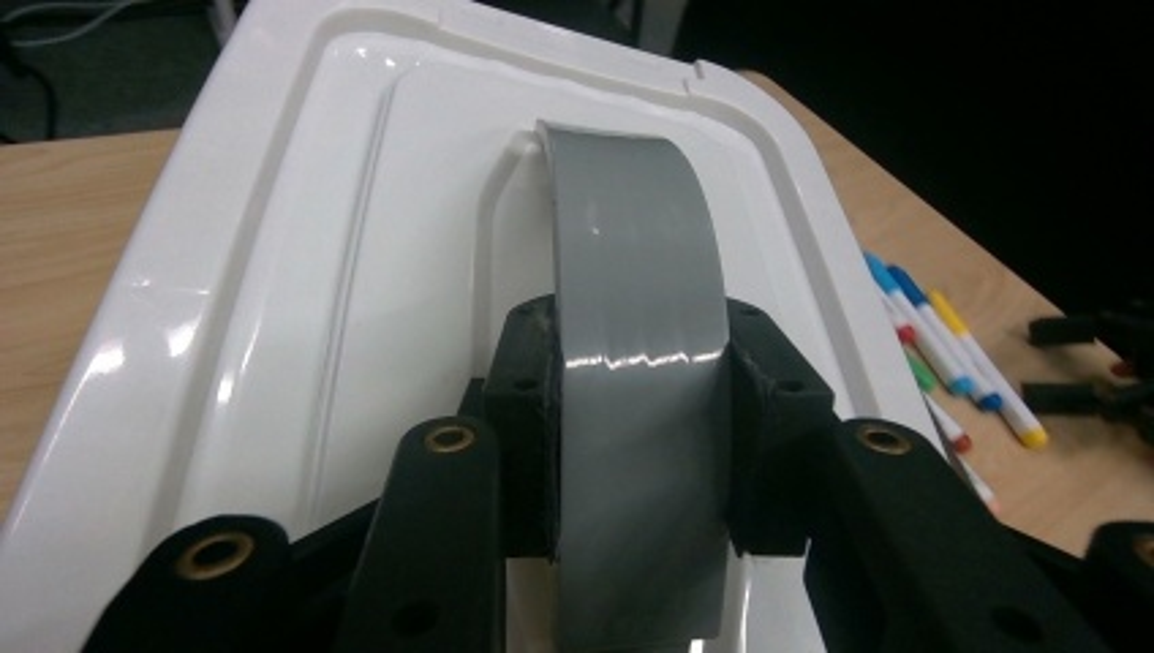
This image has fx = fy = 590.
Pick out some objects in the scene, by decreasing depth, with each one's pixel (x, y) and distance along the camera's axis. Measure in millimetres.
1. marker pen: [932, 349], 425 mm
2. marker pen: [921, 371], 421 mm
3. marker pen: [983, 393], 406 mm
4. marker pen: [951, 428], 377 mm

